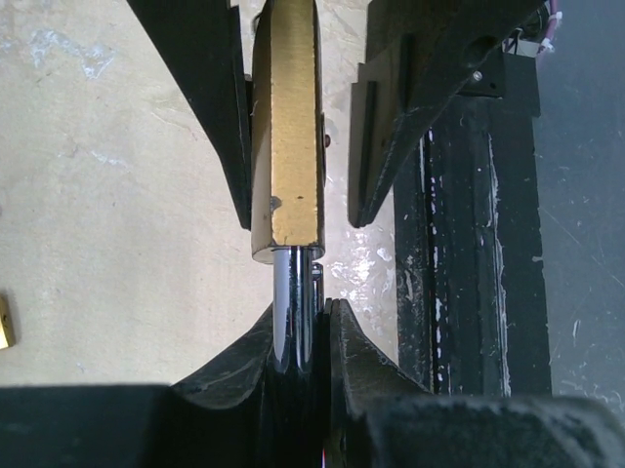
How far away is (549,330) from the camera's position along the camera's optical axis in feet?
1.231

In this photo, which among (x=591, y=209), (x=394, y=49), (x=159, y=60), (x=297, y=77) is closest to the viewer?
(x=297, y=77)

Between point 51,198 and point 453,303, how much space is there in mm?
329

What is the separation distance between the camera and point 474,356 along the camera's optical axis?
359mm

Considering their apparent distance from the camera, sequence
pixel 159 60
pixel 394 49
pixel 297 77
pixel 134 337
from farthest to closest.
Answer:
pixel 159 60 > pixel 134 337 > pixel 394 49 > pixel 297 77

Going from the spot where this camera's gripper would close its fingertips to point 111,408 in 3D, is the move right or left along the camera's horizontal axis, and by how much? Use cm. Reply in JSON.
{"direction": "left", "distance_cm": 1.7}

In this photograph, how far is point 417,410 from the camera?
1.27 inches

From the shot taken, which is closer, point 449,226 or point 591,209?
point 449,226

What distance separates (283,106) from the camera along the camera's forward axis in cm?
7.9

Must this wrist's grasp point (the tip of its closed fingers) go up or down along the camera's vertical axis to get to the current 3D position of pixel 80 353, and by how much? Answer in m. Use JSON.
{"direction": "down", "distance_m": 0.059}

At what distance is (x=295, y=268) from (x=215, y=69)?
0.148 ft

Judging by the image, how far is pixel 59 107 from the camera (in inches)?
12.83

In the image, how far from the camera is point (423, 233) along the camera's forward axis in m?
0.374

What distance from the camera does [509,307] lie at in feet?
1.214

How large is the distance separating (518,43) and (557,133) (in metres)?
0.102

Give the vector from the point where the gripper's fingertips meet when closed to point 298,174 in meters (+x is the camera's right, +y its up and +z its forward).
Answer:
(-0.004, 0.036, -0.071)

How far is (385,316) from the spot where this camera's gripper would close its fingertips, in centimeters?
21.9

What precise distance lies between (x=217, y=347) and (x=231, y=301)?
0.036 metres

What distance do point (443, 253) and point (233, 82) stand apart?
314 mm

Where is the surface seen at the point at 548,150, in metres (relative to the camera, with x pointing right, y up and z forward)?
(0.237, 0.084, 0.409)

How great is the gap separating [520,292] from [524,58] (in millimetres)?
241

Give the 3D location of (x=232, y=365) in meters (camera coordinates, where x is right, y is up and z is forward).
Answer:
(-0.016, -0.026, 0.085)

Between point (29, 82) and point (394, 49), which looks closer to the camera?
point (394, 49)

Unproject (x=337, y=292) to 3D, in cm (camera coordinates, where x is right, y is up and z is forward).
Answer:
(2.1, -4.9, 34.8)

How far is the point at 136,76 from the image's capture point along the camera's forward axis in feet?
1.123

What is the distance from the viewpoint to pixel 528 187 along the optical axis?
0.396m

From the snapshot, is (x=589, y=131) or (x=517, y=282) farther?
(x=589, y=131)
